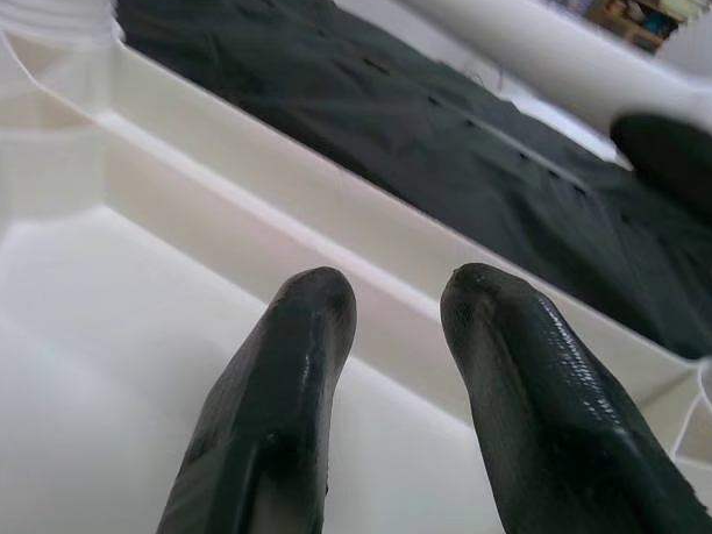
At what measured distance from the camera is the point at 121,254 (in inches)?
7.06

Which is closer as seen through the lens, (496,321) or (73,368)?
(496,321)

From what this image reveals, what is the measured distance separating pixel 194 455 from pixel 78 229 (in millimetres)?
152

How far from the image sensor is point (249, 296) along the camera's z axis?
0.186 meters

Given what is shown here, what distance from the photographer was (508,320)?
7.2 centimetres

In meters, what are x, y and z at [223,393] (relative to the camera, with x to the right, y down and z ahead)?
(-0.018, 0.017, 0.064)

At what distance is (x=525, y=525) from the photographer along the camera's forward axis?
64mm

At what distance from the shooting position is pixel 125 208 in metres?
0.192

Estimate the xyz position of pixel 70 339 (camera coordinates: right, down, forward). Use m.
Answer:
(-0.089, 0.023, 0.147)

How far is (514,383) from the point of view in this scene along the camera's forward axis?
0.065m

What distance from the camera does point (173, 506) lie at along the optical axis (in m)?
0.058

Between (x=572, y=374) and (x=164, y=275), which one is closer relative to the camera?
(x=572, y=374)

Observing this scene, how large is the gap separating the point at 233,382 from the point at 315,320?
0.017m

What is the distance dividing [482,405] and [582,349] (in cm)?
1.9

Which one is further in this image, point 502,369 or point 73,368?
point 73,368

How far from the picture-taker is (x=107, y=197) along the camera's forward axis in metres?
0.192
